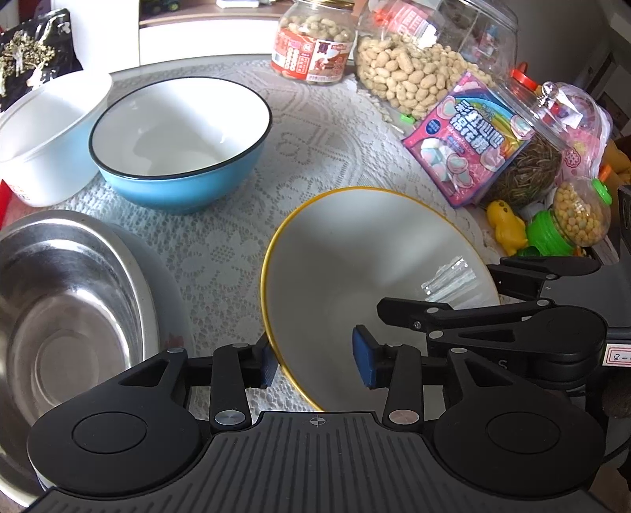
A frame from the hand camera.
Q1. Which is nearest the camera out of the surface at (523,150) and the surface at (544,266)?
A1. surface at (544,266)

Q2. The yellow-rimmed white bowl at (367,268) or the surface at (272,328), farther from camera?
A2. yellow-rimmed white bowl at (367,268)

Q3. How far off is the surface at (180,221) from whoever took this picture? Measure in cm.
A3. 22.1

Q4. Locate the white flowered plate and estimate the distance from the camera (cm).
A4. not in frame

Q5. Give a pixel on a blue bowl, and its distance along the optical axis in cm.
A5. (178,158), 25.4 centimetres

